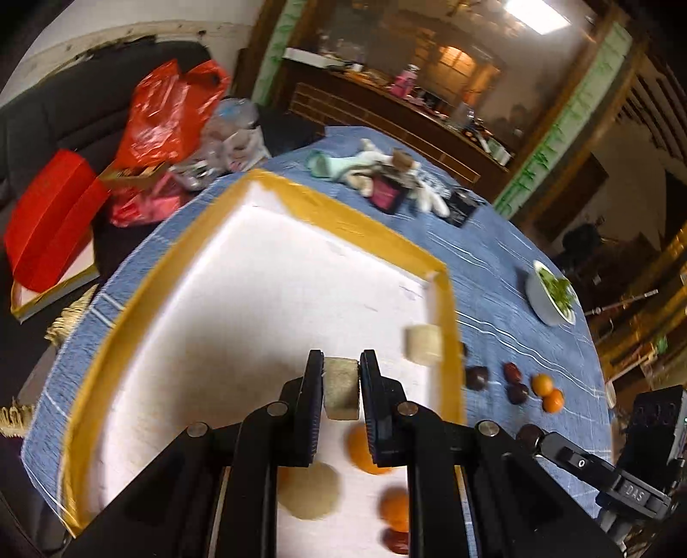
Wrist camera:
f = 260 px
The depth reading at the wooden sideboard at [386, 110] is 951mm.
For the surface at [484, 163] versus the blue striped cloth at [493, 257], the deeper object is the surface at [484, 163].
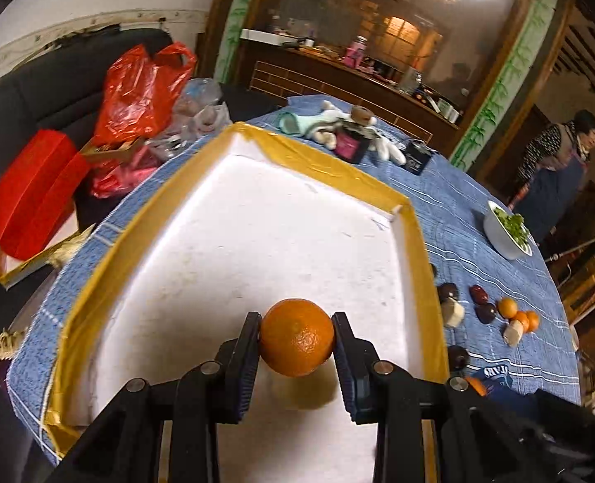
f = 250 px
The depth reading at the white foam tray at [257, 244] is 210mm.
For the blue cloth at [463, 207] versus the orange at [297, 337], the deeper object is the blue cloth.
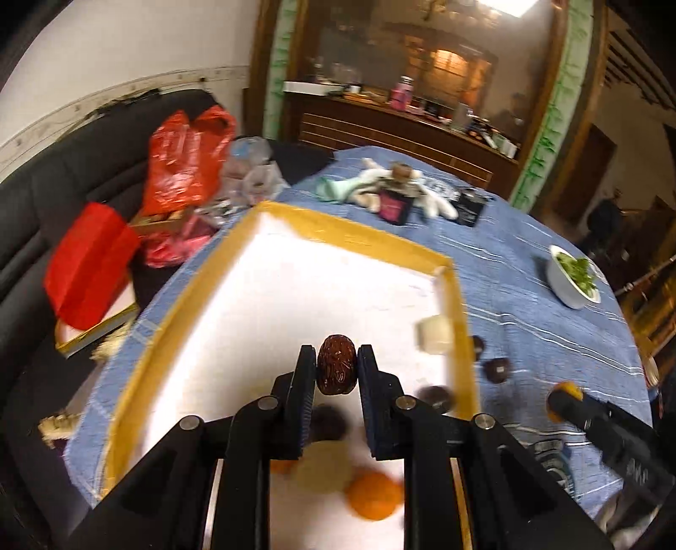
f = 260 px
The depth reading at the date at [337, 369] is 111mm.
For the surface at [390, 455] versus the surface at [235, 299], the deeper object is the surface at [235, 299].
